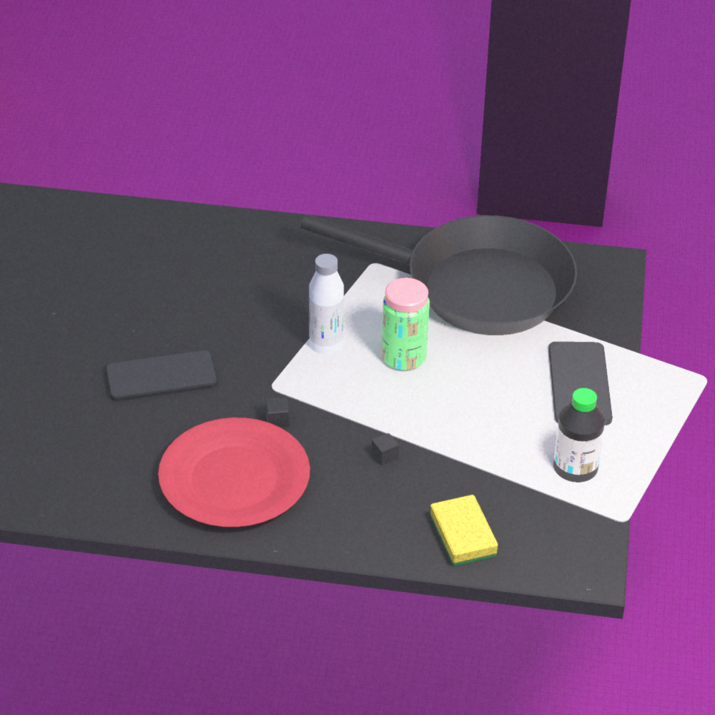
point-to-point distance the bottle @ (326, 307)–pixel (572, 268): 0.38 metres
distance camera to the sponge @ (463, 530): 2.39 metres
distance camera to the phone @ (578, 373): 2.62 metres
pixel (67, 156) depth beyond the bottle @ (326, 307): 1.71 metres
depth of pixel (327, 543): 2.40 metres
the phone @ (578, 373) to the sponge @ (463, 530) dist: 0.35 metres
